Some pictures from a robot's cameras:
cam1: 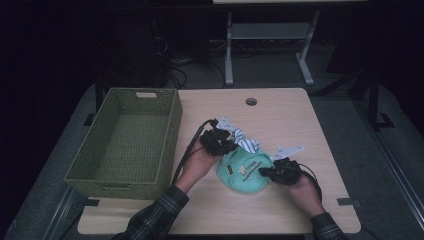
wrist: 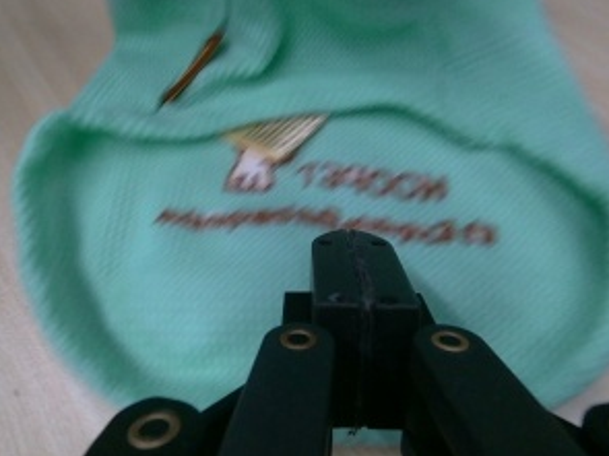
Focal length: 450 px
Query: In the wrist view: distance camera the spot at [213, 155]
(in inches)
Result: The spot at [213, 155] sits about 5.4 inches away.
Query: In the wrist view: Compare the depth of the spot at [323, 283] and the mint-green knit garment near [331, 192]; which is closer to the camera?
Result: The spot at [323, 283], I think.
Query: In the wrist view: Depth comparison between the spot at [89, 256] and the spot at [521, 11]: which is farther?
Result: The spot at [521, 11] sits farther back.
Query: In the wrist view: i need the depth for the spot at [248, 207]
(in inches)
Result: Somewhere near 4.6 inches.
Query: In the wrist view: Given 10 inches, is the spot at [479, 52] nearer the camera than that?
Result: yes
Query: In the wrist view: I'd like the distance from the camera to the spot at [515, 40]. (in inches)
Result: It's roughly 6.0 inches from the lens.
